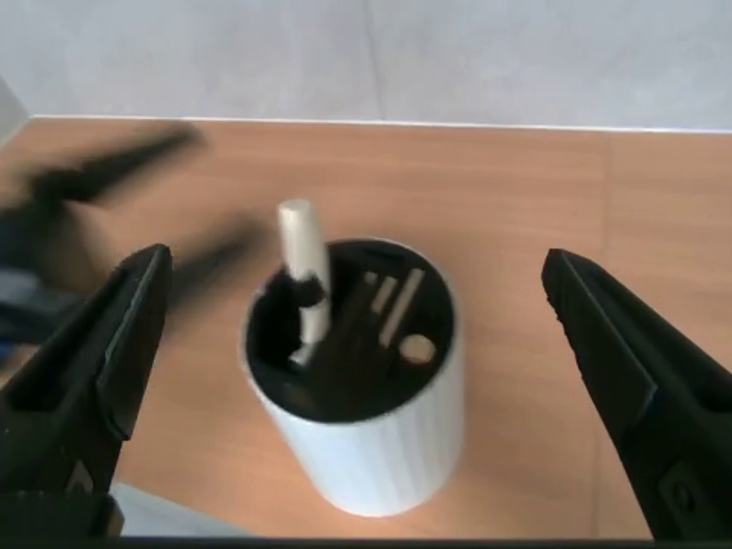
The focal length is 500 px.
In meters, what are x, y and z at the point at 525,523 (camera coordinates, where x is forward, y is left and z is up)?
(0.423, -0.131, -0.207)

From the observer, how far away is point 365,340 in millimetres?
323

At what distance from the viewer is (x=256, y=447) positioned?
49.8 cm

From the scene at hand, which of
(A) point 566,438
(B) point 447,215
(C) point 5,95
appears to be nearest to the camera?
(A) point 566,438

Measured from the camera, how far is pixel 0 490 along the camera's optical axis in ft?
0.186

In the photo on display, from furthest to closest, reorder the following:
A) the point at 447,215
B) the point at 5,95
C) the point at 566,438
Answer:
the point at 5,95, the point at 447,215, the point at 566,438

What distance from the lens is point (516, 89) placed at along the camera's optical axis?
703 millimetres

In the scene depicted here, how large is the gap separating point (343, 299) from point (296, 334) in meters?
0.040

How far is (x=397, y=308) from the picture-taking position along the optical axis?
334 mm

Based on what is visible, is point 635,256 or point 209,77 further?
point 209,77

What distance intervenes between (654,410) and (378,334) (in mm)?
241

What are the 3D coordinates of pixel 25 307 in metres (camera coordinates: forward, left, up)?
(0.199, 0.145, -0.014)

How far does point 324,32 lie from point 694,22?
1.473ft

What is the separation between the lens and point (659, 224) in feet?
1.979

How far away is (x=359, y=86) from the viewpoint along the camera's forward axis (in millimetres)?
763

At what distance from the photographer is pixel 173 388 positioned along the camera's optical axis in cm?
55.8

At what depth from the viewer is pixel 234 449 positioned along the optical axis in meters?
0.501

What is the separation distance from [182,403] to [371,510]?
0.249 meters

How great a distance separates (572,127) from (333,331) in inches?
21.61

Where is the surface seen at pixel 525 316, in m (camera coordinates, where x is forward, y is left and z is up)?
(0.549, -0.168, -0.045)

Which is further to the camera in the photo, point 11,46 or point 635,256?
point 11,46

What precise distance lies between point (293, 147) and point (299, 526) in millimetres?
586

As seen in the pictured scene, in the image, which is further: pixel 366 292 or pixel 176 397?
pixel 176 397
